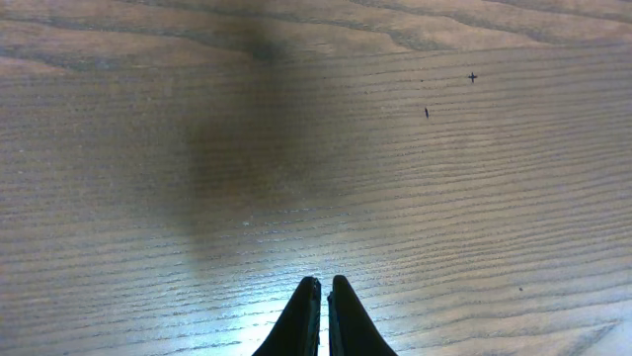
nearest to cam (the spot at [4, 302]|the spot at [566, 232]): The spot at [4, 302]
the spot at [231, 164] to the spot at [566, 232] straight line: 0.206 metres
the spot at [513, 82]/the spot at [231, 164] closer to camera: The spot at [231, 164]
the spot at [298, 218] z distance from camera: 0.167 metres
